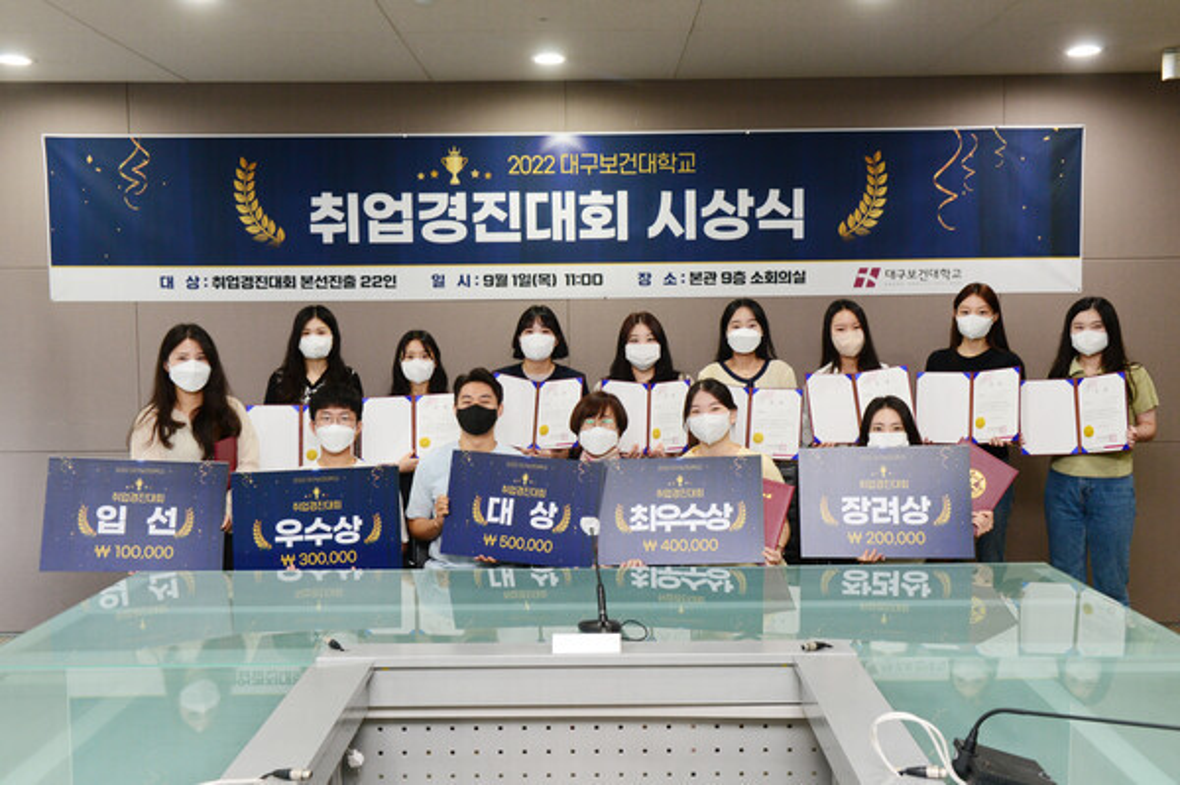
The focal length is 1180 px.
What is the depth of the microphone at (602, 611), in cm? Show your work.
Edges: (596, 518), (590, 634)
Actual size across the view ≈ 30.8 cm
Size in the image = √((596 − 590)² + (634 − 518)²) = 116 px
Depth = focal length × actual size ÷ size in the image = 1180 × 30.8 ÷ 116 = 313.3 cm
